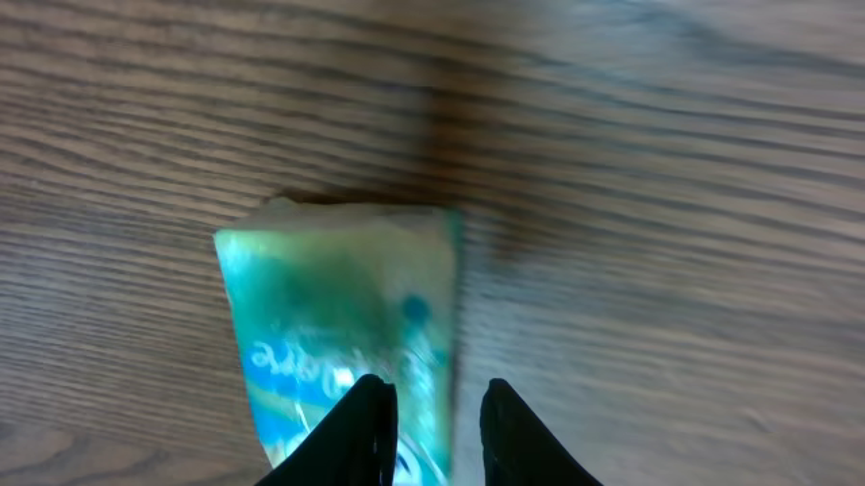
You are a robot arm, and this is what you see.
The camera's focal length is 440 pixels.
<question>State the lateral offset of the teal packet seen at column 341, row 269 with respect to the gripper tips. In centimeters, please. Leave out the unit. Count right as positive.</question>
<answer>-2.0</answer>
<question>Am I supposed to move up or down in my camera frame to point at the teal packet?</question>
<answer>up</answer>
<question>Compute the depth of the teal packet in camera coordinates. In centimeters, please. Leave out the unit.</question>
<answer>10.0</answer>
